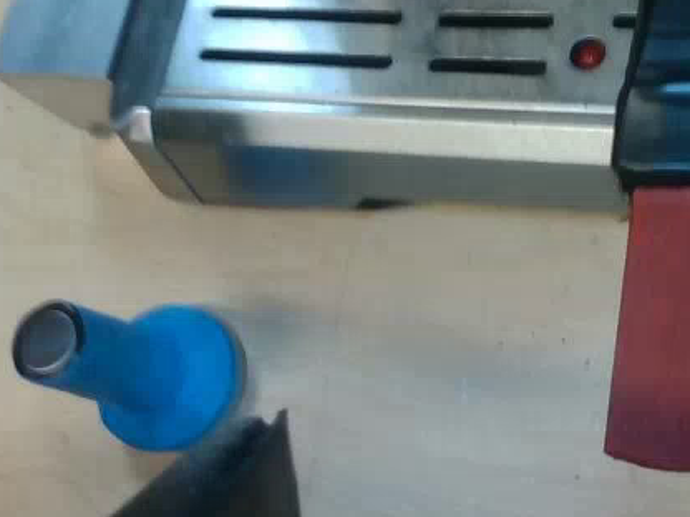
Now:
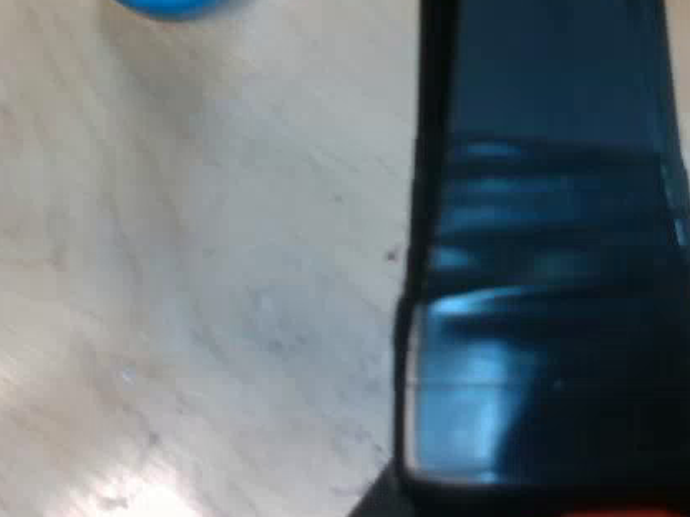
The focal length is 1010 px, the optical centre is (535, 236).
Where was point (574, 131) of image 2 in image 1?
moved
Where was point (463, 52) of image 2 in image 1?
moved
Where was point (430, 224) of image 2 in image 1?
on the gripper
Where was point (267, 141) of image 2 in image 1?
out of view
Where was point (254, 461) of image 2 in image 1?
out of view
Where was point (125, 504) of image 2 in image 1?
out of view
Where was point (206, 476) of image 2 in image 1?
out of view
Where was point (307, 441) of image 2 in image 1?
out of view
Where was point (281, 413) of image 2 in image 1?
out of view
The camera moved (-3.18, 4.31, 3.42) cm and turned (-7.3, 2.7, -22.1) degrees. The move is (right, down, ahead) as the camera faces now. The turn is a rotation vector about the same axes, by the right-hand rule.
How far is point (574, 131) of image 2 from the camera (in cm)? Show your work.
Same point in image 1: it moved, so can't triangulate
Depth by eye: about 8.2 cm
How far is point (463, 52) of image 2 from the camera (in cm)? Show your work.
Same point in image 1: it moved, so can't triangulate
Depth by eye: about 8.4 cm
